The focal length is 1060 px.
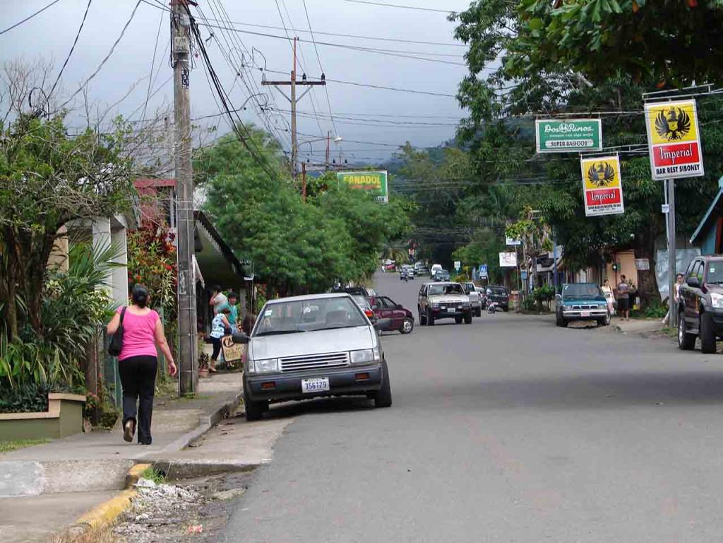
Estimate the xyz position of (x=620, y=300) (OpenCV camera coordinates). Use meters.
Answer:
(10.65, 1.21, 43.59)

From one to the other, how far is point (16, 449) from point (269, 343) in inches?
144

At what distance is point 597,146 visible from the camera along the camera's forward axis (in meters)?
31.4

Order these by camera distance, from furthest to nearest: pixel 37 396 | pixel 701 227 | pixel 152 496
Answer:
pixel 701 227 → pixel 37 396 → pixel 152 496

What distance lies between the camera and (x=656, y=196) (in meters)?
41.9

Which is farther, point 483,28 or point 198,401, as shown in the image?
point 483,28

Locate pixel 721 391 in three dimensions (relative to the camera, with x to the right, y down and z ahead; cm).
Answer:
(509, 169, 1497)

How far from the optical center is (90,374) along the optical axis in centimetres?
1368

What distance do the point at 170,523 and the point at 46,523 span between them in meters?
0.91

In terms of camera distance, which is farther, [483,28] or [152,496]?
[483,28]

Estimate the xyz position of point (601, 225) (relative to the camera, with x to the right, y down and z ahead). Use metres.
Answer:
(9.77, -1.88, 43.03)

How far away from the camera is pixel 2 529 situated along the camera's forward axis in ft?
24.8

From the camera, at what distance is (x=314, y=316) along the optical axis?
48.8 ft

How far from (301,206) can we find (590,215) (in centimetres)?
1063

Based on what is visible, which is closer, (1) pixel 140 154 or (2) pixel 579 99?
(1) pixel 140 154

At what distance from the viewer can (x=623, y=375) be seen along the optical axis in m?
18.2

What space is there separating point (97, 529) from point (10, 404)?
17.4ft

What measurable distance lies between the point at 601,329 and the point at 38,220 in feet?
95.2

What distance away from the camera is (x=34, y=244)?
12.5m

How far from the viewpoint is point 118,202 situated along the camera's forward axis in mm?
12219

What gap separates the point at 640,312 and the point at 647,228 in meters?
3.64

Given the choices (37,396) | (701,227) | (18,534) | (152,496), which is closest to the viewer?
(18,534)

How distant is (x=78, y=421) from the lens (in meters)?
13.1
